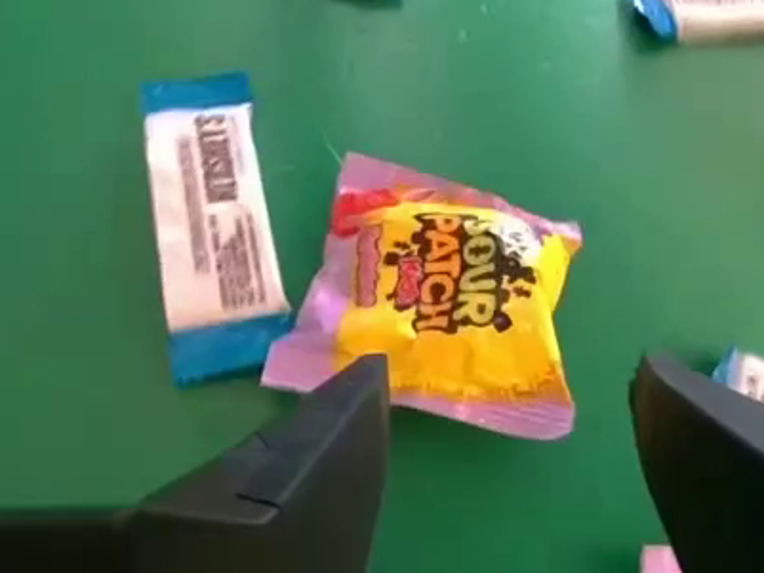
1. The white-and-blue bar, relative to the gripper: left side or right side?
left
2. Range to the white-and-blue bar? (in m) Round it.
0.17 meters
